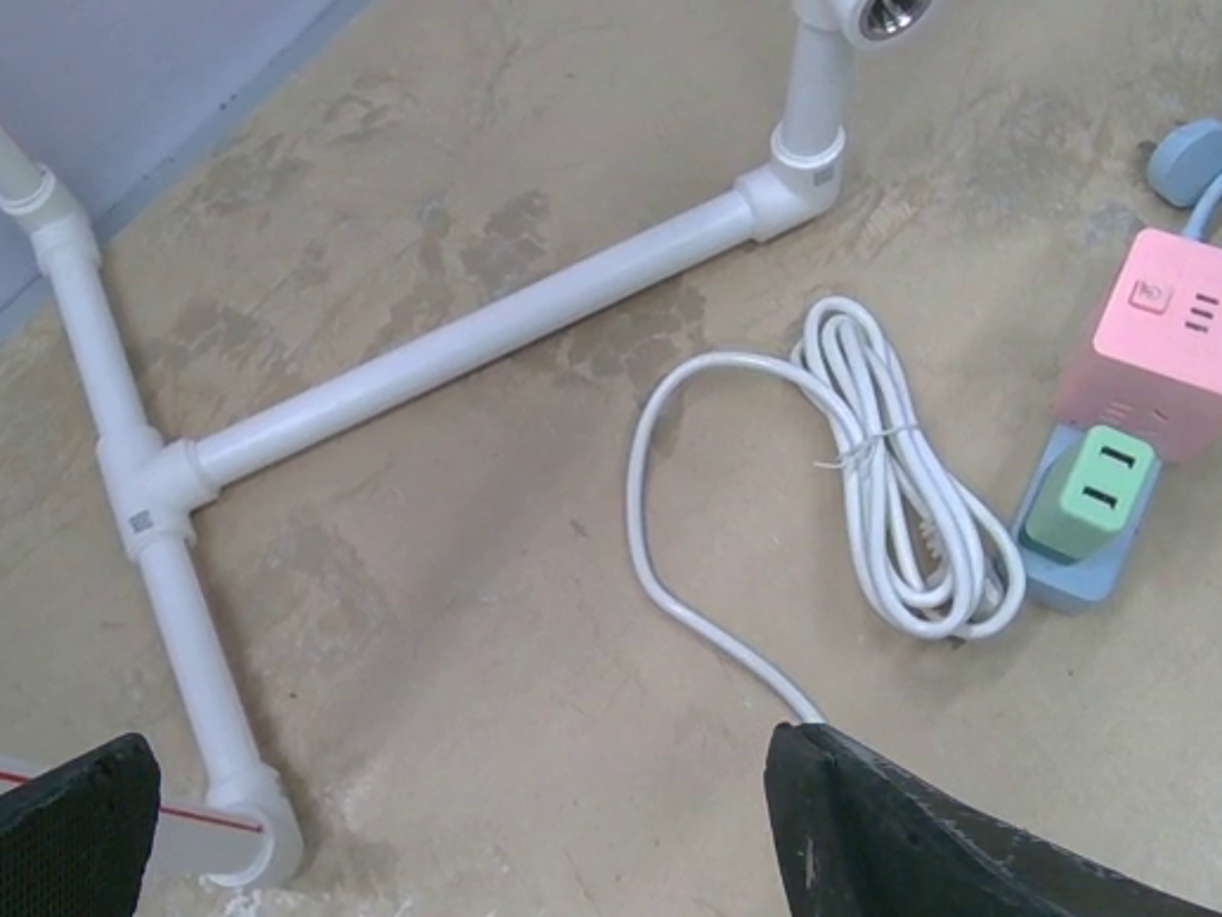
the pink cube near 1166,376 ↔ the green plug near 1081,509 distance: 2.3 in.
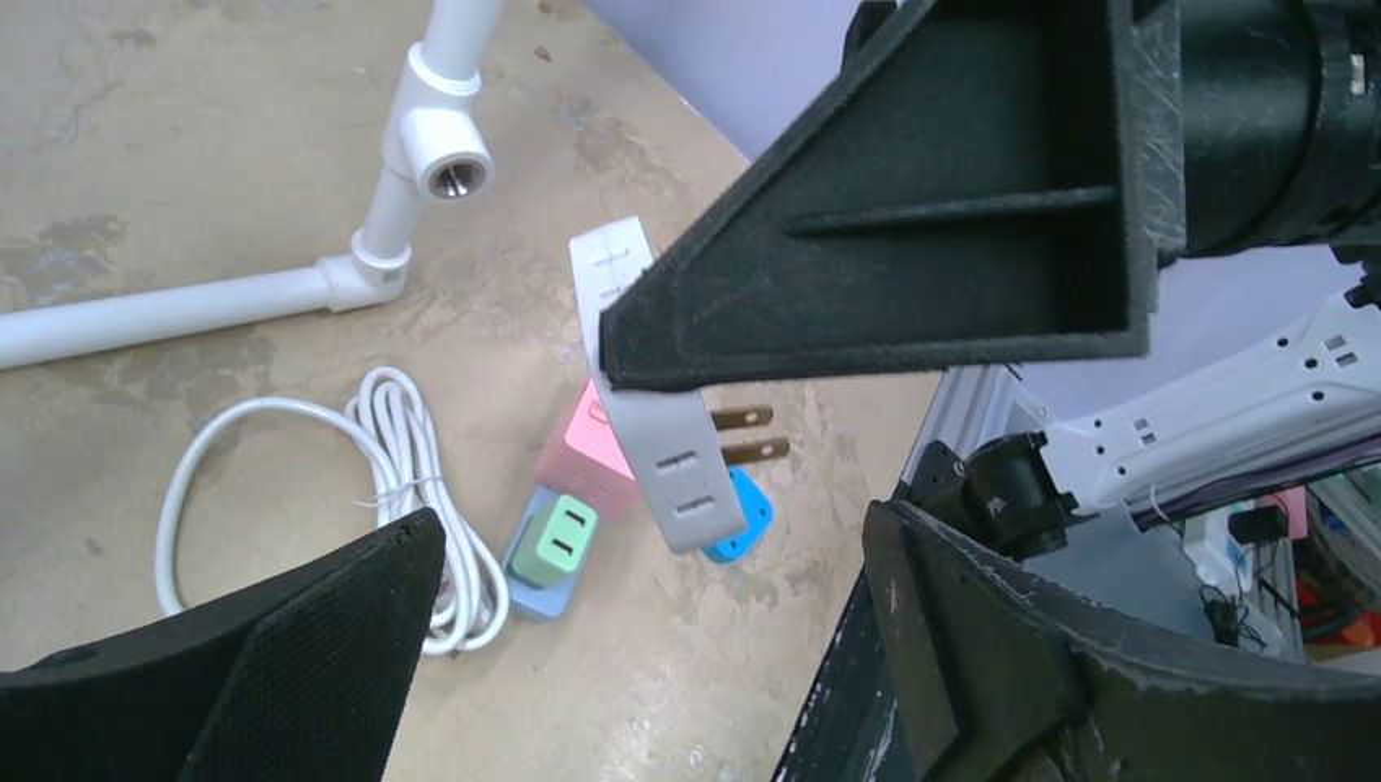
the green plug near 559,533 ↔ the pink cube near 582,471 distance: 1.7 in.
